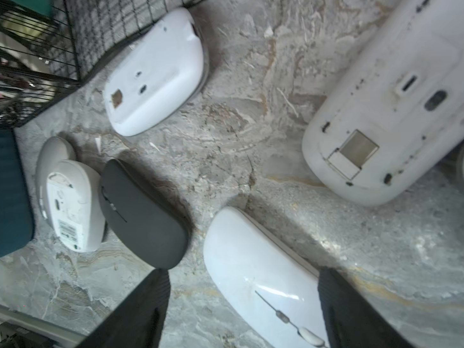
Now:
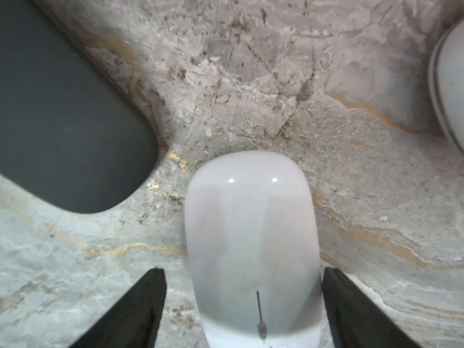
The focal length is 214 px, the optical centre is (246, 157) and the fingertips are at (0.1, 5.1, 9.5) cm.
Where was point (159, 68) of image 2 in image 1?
[183, 188]
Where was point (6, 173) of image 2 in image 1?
[135, 253]
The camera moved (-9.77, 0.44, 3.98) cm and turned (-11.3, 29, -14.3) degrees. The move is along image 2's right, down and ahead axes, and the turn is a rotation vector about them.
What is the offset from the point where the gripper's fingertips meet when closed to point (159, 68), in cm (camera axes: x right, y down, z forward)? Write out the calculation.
In image 1: (183, 188)
Lens distortion: small
Without the rotation = (183, 188) rotated by (11.3, -29, 14.3) degrees = (28, 109)
Disparity in x = 28 - 159 = -131 px
Pixels from centre = 28 - 246 = -218 px
Depth = (focal length * move right - pixels from centre * move ahead) / disparity = (214 * (-9.77) - (-218) * 3.98) / (-131) = (-2090.78 - (-867.64)) / (-131) = -1223.14 / (-131) = 9.3 cm
Right of the camera ≈ -3.8 cm
Down from the camera ≈ -3.6 cm
From the fingertips = (right, down, depth) - fingertips = (-3.8, -3.6, 9.3) - (0.1, 5.1, 9.5) = (-3.9, -8.7, -0.2) cm
Between the fingers? no
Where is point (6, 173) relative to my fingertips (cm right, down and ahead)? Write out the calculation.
In image 1: (135, 253)
Lens distortion: small
Without the rotation = (135, 253) rotated by (11.3, -29, 14.3) degrees = (-88, 184)
Disparity in x = -88 - 6 = -94 px
Pixels from centre = -88 - 246 = -334 px
Depth = (focal length * move right - pixels from centre * move ahead) / disparity = (214 * (-9.77) - (-334) * 3.98) / (-94) = (-2090.78 - (-1329.32)) / (-94) = -761.46 / (-94) = 8.1 cm
Right of the camera = (x - centre x) * depth / focal length = (6 - 246) * 8.1 / 214 = -9.1 cm
Down from the camera = (y - centre y) * depth / focal length = (173 - 157) * 8.1 / 214 = 0.6 cm
From the fingertips = (right, down, depth) - fingertips = (-9.1, 0.6, 8.1) - (0.1, 5.1, 9.5) = (-9.2, -4.5, -1.4) cm
Between the fingers? no
